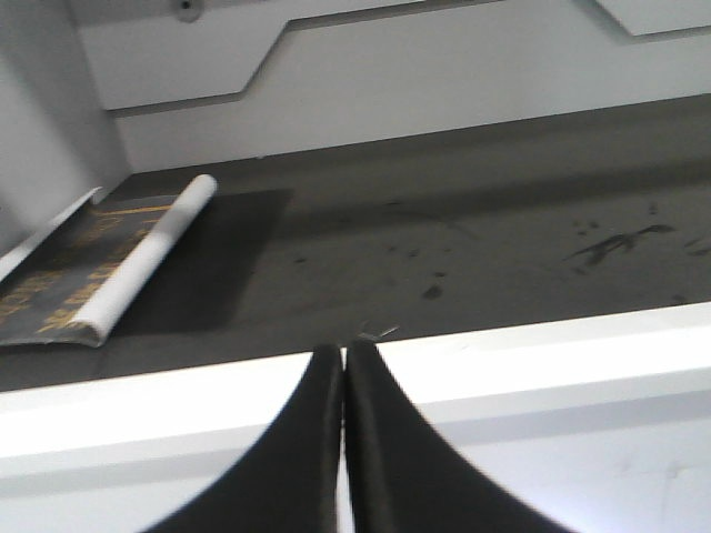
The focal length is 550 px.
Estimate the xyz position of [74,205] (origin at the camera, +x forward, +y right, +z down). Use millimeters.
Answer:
(783, -381, -58)

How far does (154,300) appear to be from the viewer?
1.834 ft

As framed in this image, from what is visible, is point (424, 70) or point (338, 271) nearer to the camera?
point (338, 271)

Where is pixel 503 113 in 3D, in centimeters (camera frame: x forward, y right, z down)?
(106.3, 31.6, -25.9)

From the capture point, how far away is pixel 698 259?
19.35 inches

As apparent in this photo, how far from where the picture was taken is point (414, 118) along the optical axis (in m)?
1.058

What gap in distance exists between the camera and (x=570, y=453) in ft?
1.258

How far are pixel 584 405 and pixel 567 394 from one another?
20 millimetres

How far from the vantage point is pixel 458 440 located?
373 mm

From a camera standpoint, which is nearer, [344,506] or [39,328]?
[344,506]

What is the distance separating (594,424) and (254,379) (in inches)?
9.26

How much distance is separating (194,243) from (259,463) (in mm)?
646

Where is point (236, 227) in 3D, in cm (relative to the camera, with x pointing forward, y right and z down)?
(72.8, -14.1, -2.6)

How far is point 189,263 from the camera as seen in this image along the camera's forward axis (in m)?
0.633

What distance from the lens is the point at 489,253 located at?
557 mm

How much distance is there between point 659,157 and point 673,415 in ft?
1.648

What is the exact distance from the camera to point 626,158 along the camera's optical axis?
0.775 meters

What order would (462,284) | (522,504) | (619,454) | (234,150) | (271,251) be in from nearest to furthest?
(522,504) → (619,454) → (462,284) → (271,251) → (234,150)

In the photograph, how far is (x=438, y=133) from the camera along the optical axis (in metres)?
1.057

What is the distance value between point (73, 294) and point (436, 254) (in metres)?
0.389

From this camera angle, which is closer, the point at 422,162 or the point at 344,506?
the point at 344,506

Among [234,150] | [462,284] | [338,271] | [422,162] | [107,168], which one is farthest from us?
[234,150]

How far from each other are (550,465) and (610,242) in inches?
10.02
